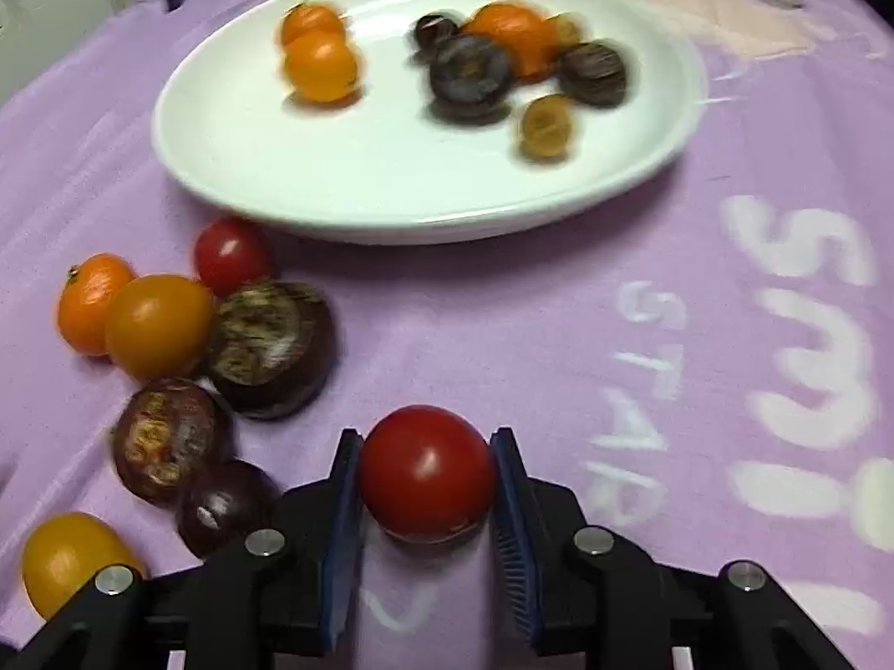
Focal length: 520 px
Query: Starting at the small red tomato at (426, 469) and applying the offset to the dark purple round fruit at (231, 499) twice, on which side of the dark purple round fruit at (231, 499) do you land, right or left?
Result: Left
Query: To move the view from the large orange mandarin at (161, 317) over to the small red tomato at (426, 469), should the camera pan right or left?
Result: Right
